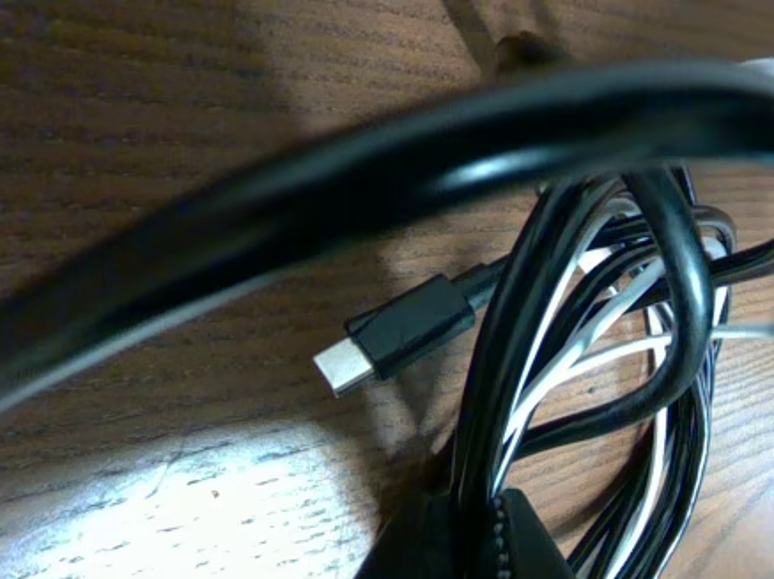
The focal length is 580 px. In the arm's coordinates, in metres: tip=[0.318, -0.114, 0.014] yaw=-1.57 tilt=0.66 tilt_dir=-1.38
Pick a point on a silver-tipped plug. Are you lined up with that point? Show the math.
Silver-tipped plug: at (378, 347)
Where the gripper would land, going straight down: (378, 449)
Error right in the picture ≈ -0.001 m
Error up in the picture ≈ 0.023 m
Picture right, in the arm's axes = (cos(yaw), sin(yaw)) = (cos(-1.57), sin(-1.57)) = (0.001, -1.000)
Picture up, in the arm's axes = (-sin(yaw), cos(yaw)) = (1.000, 0.001)
Move = error right × picture right + error up × picture up = -0.001 × (0.001, -1.000) + 0.023 × (1.000, 0.001) = (0.023, 0.001) m
Target = tip + move = (0.318, -0.114) + (0.023, 0.001) = (0.341, -0.113) m
Length of the move = √(0.023² + 0.001²) = 0.023 m
Lined up (within 0.02 m)? 0.023 ≥ 0.02, so no
